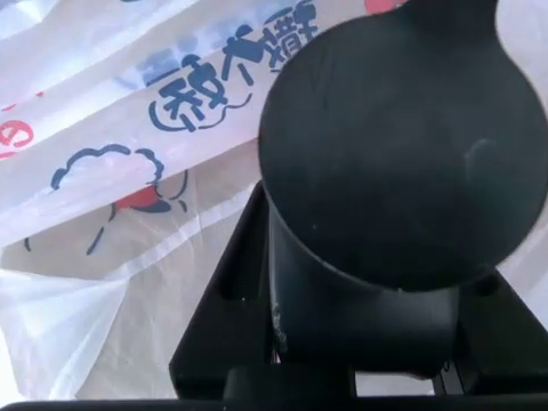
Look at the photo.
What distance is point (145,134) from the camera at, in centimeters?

That's 16.9cm.

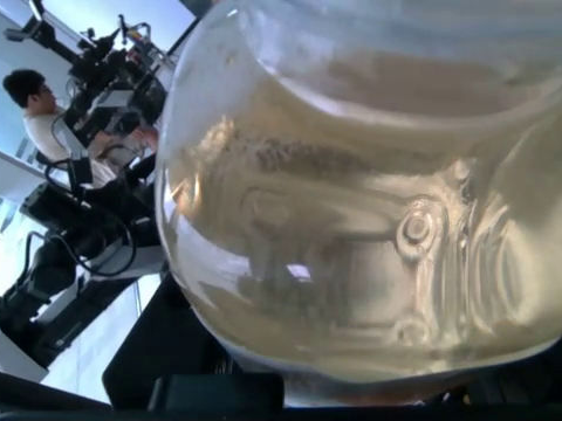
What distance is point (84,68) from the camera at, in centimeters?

That's 171.0cm.

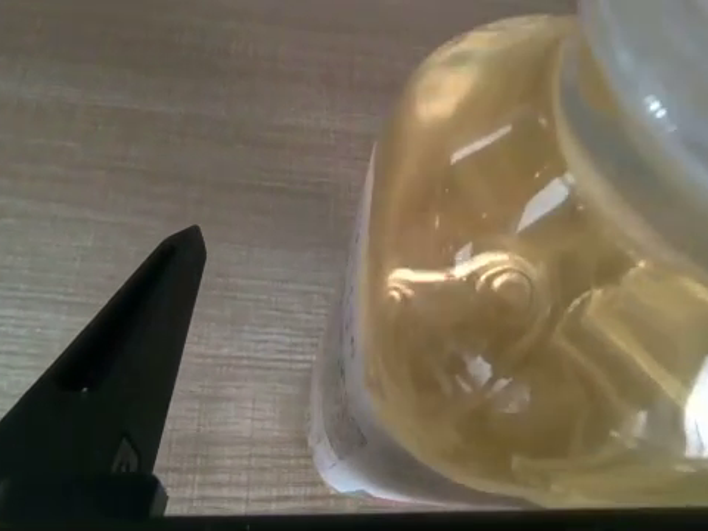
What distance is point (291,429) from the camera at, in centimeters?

That's 16.5cm.

